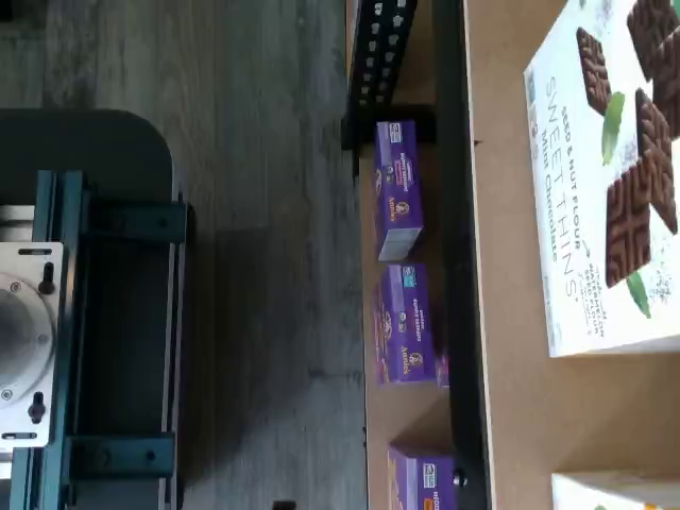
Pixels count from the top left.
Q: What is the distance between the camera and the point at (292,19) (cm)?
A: Somewhere near 69 cm.
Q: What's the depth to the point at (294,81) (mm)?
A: It's about 677 mm away.
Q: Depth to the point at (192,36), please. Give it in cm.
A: Somewhere near 68 cm.
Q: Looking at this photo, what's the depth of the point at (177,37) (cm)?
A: The point at (177,37) sits about 68 cm away.
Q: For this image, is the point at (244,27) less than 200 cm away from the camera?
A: Yes
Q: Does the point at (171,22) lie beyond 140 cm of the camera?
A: No
